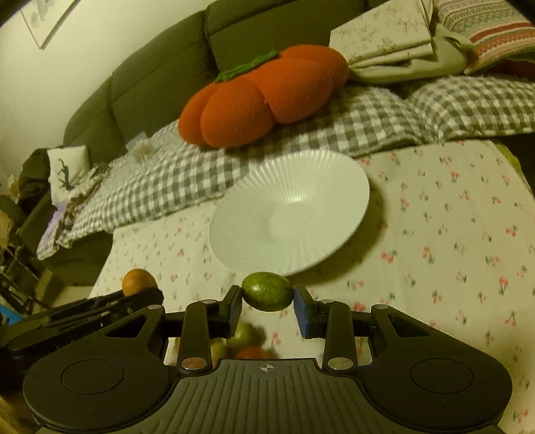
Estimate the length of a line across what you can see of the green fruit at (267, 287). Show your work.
Real size ≈ 2.2 cm
Opposite edges: (267, 272), (267, 312)
Apparent size = 312 − 272 = 40 px
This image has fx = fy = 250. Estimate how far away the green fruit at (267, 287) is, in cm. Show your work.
Depth = focal length × real size / apparent size = 250 × 2.2 / 40 = 13.8 cm
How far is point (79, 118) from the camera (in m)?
1.005
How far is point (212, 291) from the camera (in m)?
0.310
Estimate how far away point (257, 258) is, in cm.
28.9
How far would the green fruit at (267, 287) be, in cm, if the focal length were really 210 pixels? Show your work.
Depth = focal length × real size / apparent size = 210 × 2.2 / 40 = 11.6 cm
